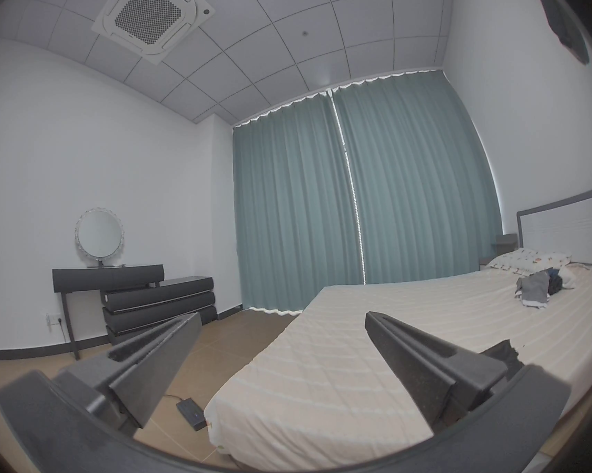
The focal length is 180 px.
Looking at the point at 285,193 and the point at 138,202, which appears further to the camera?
the point at 285,193

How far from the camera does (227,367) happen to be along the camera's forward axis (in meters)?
1.05

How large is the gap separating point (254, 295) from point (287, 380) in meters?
2.04

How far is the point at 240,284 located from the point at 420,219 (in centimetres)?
238.0

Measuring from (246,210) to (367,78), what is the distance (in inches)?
98.73

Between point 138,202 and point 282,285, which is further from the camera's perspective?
point 282,285

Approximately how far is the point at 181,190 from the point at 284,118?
5.784 feet

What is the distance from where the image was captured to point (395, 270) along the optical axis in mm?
1758

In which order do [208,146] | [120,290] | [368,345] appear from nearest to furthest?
[368,345] < [120,290] < [208,146]

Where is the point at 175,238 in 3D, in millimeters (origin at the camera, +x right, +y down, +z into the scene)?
(-1484, 34, 1923)

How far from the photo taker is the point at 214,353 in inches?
47.81

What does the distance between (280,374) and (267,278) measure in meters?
1.87

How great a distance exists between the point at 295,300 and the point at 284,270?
0.40m

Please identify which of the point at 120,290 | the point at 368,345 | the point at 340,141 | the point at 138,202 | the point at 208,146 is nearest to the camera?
the point at 368,345

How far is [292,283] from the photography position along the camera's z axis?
2175mm

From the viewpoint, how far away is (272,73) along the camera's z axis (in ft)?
5.48

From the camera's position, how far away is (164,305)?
4.643ft

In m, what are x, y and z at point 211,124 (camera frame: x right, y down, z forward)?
(-1.212, -1.634, 2.161)

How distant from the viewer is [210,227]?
6.748 ft

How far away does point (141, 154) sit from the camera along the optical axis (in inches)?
59.09

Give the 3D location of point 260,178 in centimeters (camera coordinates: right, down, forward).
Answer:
(-47.8, -80.5, 236.0)

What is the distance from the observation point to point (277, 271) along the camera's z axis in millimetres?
2246

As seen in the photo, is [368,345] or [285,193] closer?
[368,345]
